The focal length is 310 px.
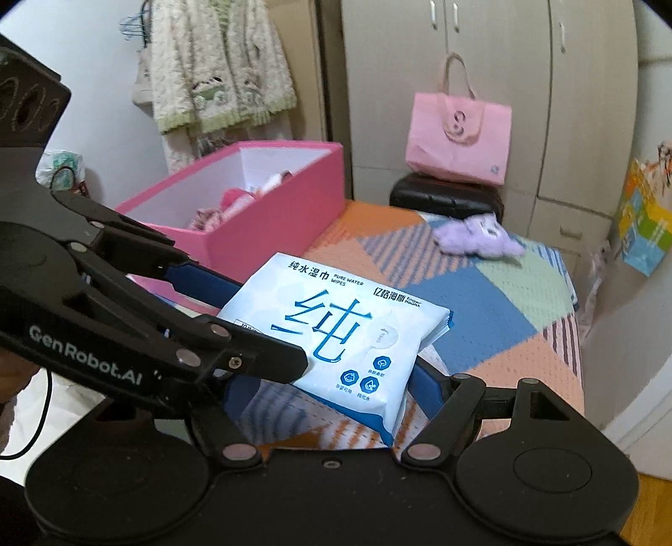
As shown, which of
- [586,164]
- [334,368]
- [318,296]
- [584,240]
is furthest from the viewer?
[584,240]

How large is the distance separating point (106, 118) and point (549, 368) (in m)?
1.688

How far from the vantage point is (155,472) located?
44mm

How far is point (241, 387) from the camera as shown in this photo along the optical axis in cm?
11.5

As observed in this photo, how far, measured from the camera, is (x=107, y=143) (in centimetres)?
105.5

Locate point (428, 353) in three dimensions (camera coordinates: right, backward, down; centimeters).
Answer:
(8.4, -26.0, 5.5)

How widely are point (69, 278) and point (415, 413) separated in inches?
8.84

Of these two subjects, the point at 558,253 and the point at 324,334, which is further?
the point at 558,253

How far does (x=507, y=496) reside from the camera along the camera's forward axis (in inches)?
1.48

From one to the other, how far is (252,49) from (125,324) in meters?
1.228

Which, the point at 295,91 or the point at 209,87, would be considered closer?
the point at 209,87

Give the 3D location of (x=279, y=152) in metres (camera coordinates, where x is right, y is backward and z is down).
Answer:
(-0.085, -0.469, -0.226)

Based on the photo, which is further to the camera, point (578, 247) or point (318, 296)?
point (578, 247)

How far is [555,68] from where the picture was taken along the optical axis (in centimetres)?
58.1

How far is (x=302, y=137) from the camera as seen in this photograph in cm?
124.1

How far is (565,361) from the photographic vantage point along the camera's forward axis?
234 millimetres

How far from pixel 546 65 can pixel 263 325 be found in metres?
1.089

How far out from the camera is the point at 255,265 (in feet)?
1.022

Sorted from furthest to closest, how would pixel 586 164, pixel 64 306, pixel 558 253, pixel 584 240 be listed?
pixel 584 240 → pixel 586 164 → pixel 558 253 → pixel 64 306

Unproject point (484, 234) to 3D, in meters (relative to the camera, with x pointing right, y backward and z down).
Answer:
(0.190, -0.352, -0.070)

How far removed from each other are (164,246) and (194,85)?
0.959 metres

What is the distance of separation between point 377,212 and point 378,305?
357 mm

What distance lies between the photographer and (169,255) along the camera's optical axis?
15.0cm
